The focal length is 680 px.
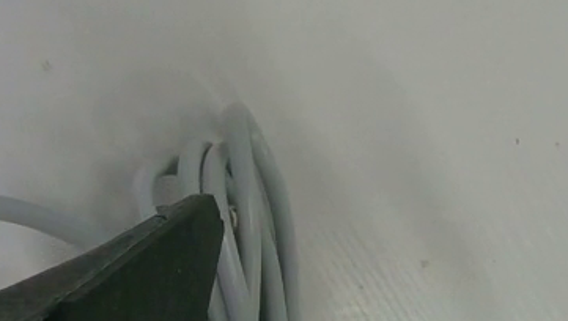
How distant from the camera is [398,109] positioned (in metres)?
0.28

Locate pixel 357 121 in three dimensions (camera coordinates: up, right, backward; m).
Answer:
(0.016, 0.030, -0.272)

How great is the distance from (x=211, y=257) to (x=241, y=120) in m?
0.08

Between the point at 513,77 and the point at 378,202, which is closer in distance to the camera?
the point at 378,202

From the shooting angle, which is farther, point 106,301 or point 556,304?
point 556,304

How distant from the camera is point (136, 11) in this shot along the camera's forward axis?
267mm

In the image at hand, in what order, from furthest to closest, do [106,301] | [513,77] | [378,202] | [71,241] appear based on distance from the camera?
[513,77] → [378,202] → [71,241] → [106,301]

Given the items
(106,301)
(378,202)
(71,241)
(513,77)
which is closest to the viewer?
(106,301)

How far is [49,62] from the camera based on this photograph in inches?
10.11

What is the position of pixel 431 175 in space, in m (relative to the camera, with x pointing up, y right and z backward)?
(-0.006, 0.061, -0.273)

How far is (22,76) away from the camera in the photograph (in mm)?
254

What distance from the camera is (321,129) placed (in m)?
0.27

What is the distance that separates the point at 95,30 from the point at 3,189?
6.3 cm

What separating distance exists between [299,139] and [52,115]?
0.09 m

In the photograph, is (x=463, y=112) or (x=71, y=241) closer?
(x=71, y=241)

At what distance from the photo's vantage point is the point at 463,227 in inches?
10.61

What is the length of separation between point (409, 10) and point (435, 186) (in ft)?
0.26

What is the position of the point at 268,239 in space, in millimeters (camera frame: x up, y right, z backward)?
(-26, -4, -234)

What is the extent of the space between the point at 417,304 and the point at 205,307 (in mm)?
132

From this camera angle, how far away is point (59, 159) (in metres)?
0.25

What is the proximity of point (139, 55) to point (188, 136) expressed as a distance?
0.04 meters

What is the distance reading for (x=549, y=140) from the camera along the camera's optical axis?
287mm

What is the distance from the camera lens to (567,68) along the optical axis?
298mm
